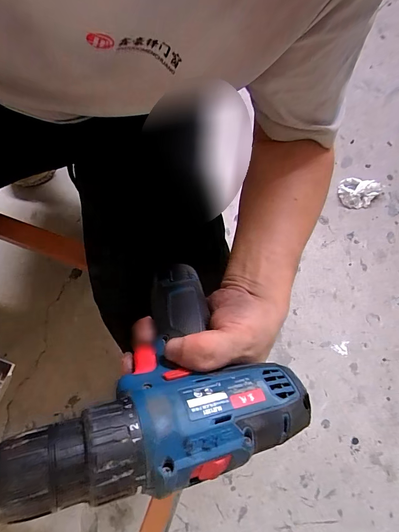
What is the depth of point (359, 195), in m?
0.782
